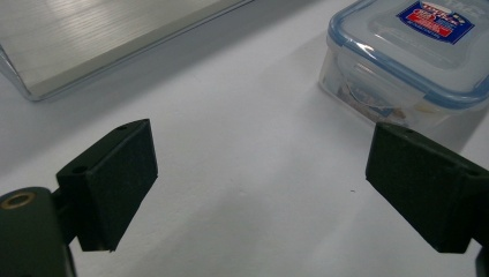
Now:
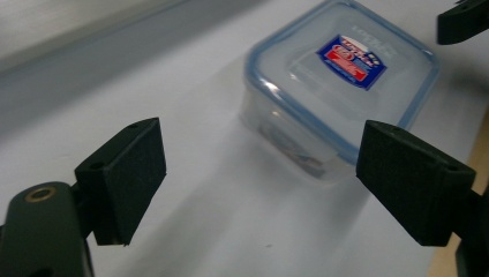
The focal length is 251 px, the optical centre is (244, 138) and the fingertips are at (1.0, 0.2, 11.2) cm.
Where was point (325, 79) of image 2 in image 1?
[408, 36]
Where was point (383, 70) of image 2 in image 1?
[470, 28]
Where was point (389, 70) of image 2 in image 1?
[477, 27]
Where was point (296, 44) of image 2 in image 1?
[377, 10]
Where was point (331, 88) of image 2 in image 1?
[415, 43]
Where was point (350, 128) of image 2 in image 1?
[439, 75]
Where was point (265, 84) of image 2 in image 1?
[350, 40]
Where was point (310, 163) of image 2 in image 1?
[392, 118]
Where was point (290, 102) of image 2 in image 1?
[374, 54]
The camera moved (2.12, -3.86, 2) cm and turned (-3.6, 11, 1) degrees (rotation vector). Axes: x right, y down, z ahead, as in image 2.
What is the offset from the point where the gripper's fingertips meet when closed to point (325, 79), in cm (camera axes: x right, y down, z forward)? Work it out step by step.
Same point in image 1: (408, 36)
Lens distortion: small
Without the rotation = (408, 36) rotated by (3.6, -11, -1) degrees = (348, 26)
Parallax in y = 26 - 79 = -53 px
Pixels from centre = 26 - 138 = -112 px
Depth = (focal length * move down - pixels from centre * move ahead) / parallax = (251 * (-3.86) - (-112) * 2) / (-53) = (-968.86 - (-224)) / (-53) = -744.86 / (-53) = 14.1 cm
Right of the camera = (x - centre x) * depth / focal length = (325 - 244) * 14.1 / 251 = 4.6 cm
Down from the camera = (y - centre y) * depth / focal length = (79 - 138) * 14.1 / 251 = -3.3 cm
Offset = (right, down, depth) - fingertips = (4.6, -3.3, 14.1) - (1.0, 0.2, 11.2) = (3.6, -3.5, 2.9) cm
Between the fingers? no
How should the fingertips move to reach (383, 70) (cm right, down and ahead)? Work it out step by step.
Same point in image 1: (470, 28)
Lens distortion: small
Without the rotation = (470, 28) rotated by (3.6, -11, -1) degrees = (398, 22)
Parallax in y = 22 - 70 = -48 px
Pixels from centre = 22 - 138 = -116 px
Depth = (focal length * move down - pixels from centre * move ahead) / parallax = (251 * (-3.86) - (-116) * 2) / (-48) = (-968.86 - (-232)) / (-48) = -736.86 / (-48) = 15.4 cm
Right of the camera = (x - centre x) * depth / focal length = (383 - 244) * 15.4 / 251 = 8.5 cm
Down from the camera = (y - centre y) * depth / focal length = (70 - 138) * 15.4 / 251 = -4.2 cm
Offset = (right, down, depth) - fingertips = (8.5, -4.2, 15.4) - (1.0, 0.2, 11.2) = (7.5, -4.4, 4.2) cm
Between the fingers? no
